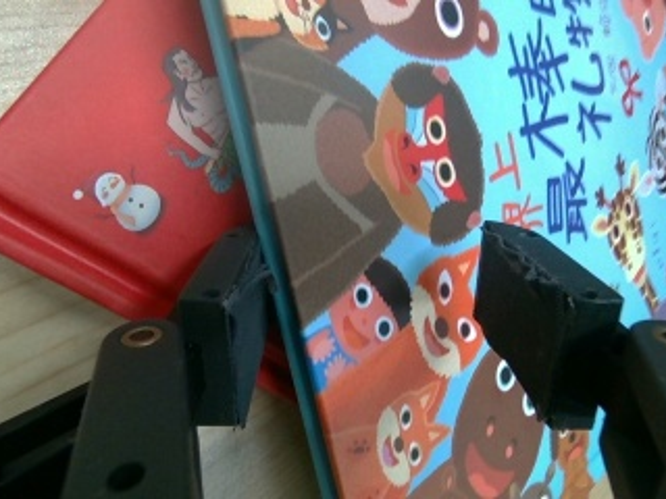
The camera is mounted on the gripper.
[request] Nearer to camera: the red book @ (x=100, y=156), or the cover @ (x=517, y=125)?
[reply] red book
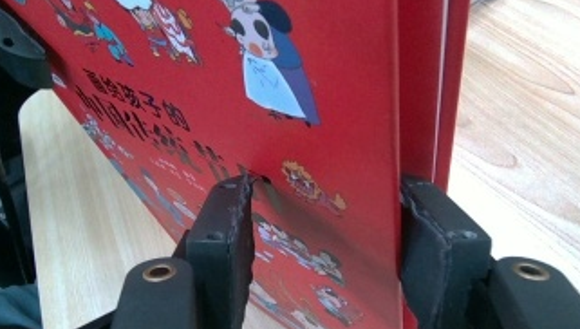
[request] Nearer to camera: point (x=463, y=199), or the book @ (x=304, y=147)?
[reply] book @ (x=304, y=147)
